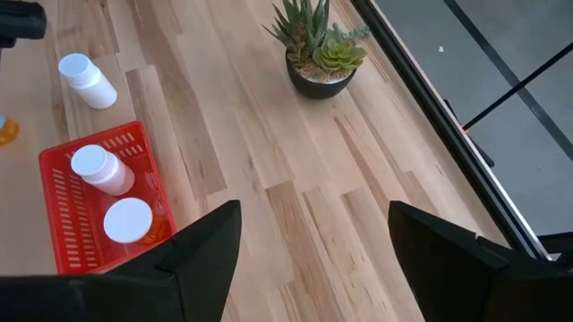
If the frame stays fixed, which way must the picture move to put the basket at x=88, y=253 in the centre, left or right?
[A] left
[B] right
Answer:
B
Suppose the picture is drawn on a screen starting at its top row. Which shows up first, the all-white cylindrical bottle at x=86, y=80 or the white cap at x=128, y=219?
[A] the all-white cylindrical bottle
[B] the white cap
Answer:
A
